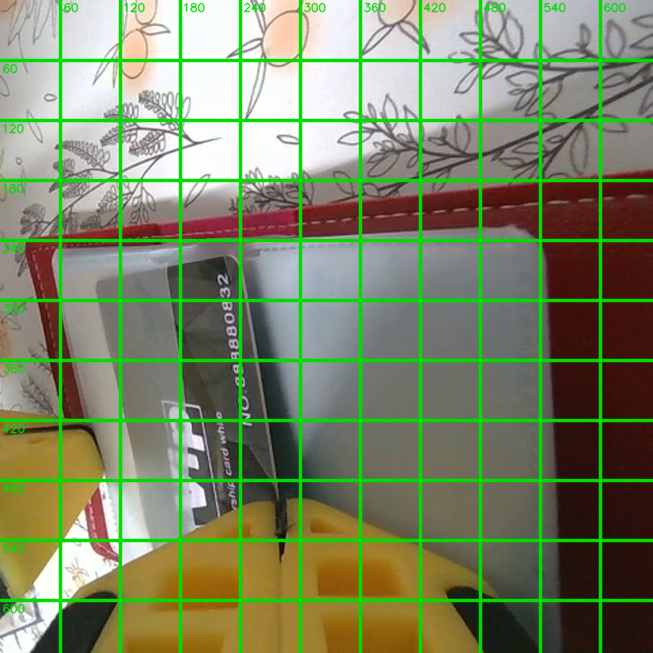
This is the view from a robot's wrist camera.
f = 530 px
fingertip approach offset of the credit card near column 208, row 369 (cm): 1.5
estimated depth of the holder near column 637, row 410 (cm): 6.1
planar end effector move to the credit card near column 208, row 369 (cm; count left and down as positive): +1.3, -2.4
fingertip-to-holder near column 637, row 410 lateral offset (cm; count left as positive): -4.1
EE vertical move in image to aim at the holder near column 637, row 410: up
